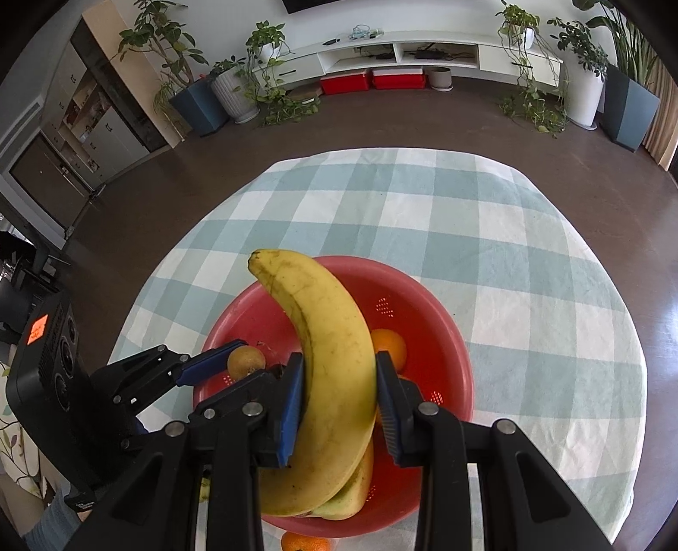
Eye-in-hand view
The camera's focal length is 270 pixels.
From the surface at x=430, y=357 to the bowl near x=437, y=312 it is 30 mm.
The z-distance from the camera to the bowl near x=437, y=312 is 156 mm.
The distance from the camera to the surface at x=429, y=197 minus the distance to the surface at x=142, y=465 comes out to 233 mm.
Between the surface at x=388, y=135 and the surface at x=388, y=183, the more distant from the lens is the surface at x=388, y=135.
